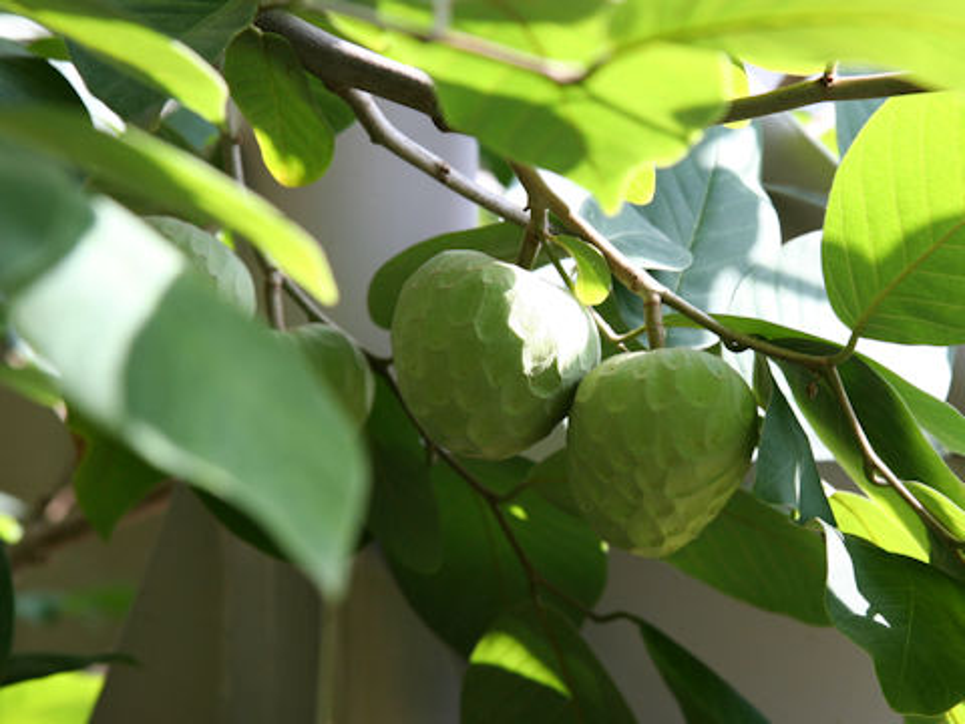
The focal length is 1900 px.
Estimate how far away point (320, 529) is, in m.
0.416
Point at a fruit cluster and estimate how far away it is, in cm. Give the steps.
Location: (553, 373)
Edges: (397, 304), (734, 489)
Apparent size = √((734 − 397)² + (489 − 304)²) = 384 px
Real size ≈ 14.7 cm
Depth = focal length × real size / apparent size = 1900 × 14.7 / 384 = 72.7 cm
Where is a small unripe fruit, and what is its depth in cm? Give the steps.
Location: (658, 447)
Edges: (614, 544), (704, 352)
Apparent size = √((704 − 614)² + (544 − 352)²) = 212 px
Real size ≈ 7.9 cm
Depth = focal length × real size / apparent size = 1900 × 7.9 / 212 = 70.8 cm
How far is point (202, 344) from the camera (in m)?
0.441
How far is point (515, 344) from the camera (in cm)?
72.4
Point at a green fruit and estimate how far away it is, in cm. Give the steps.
Location: (489, 352)
Edges: (415, 272), (553, 425)
Apparent size = √((553 − 415)² + (425 − 272)²) = 206 px
Real size ≈ 7.9 cm
Depth = focal length × real size / apparent size = 1900 × 7.9 / 206 = 72.9 cm
